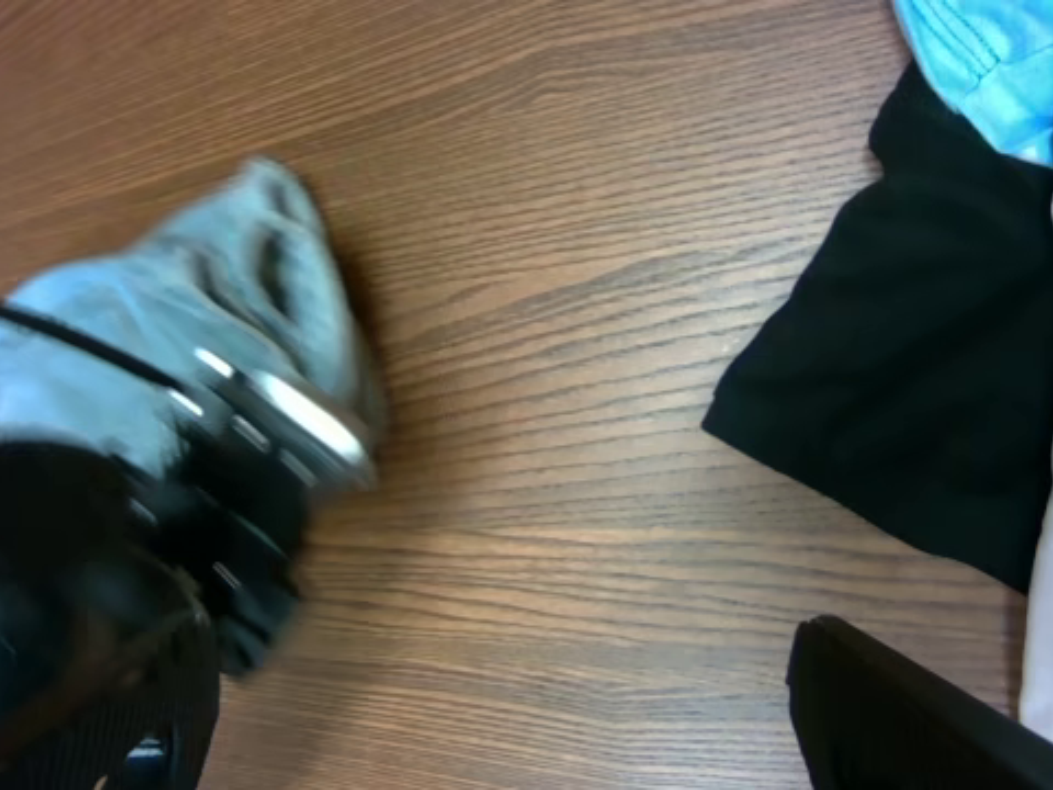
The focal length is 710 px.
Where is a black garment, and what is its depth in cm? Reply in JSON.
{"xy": [887, 396], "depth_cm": 26.8}
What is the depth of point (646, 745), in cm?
32.7
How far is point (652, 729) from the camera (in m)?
0.325
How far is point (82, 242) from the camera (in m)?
0.450
